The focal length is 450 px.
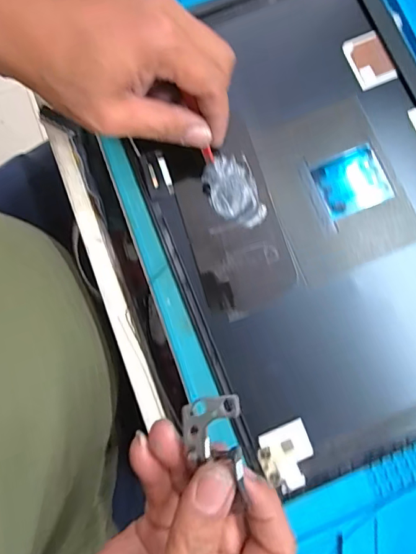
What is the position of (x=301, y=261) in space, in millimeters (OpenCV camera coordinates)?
(70, -13, 337)

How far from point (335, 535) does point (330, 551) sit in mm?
10

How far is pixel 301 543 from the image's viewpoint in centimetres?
33.4

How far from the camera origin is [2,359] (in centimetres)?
26.3

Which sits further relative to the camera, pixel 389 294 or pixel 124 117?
pixel 389 294

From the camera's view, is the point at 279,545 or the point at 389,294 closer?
the point at 279,545

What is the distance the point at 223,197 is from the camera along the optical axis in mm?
332

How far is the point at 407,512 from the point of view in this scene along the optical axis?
33.3 centimetres

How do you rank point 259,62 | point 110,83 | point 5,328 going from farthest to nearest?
point 259,62 → point 5,328 → point 110,83

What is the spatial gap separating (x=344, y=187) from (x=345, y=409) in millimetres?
159

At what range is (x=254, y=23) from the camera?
33.1 cm

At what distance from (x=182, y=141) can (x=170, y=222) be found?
2.83 inches

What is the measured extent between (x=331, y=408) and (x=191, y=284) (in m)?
0.131

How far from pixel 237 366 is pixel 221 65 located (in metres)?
0.207

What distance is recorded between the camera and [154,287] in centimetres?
33.6

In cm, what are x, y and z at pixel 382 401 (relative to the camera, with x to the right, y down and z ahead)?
(12.2, 8.4, 33.5)

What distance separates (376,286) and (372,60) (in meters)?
0.179

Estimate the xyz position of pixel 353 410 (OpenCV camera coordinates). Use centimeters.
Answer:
(10.2, 8.9, 33.6)

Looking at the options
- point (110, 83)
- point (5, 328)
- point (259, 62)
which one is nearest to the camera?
point (110, 83)

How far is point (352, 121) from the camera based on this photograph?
1.106 feet

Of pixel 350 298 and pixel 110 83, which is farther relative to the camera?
pixel 350 298

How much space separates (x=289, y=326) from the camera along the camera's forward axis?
1.108 feet

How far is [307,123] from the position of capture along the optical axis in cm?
33.7
